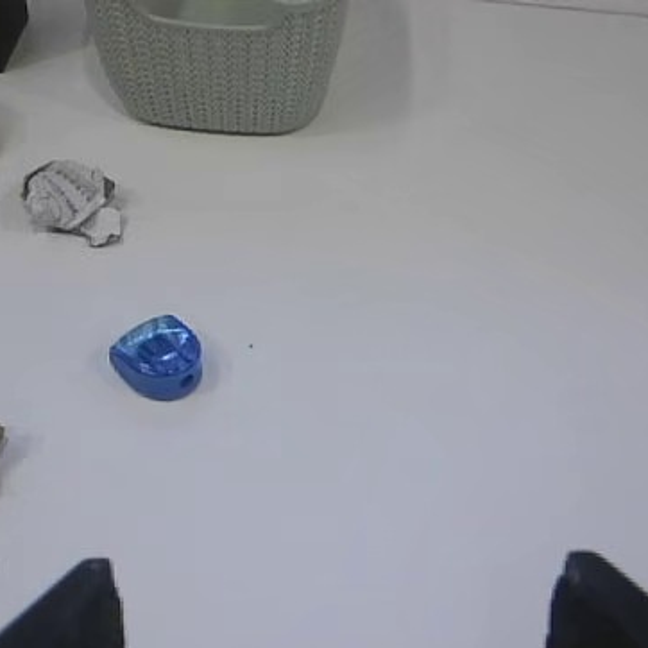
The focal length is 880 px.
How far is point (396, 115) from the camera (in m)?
0.571
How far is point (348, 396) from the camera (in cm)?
42.0
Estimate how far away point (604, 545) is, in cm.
38.1
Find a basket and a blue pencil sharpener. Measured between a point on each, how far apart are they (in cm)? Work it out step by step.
Basket: pixel (237, 67), depth ≈ 49.3 cm
Blue pencil sharpener: pixel (156, 357), depth ≈ 40.6 cm
Offset in the image plane ≈ 16.8 cm
Depth offset = 49.3 - 40.6 = 8.7 cm
Total distance = √(offset in the image plane² + depth offset²) = √(16.8² + 8.7²) = 18.9 cm
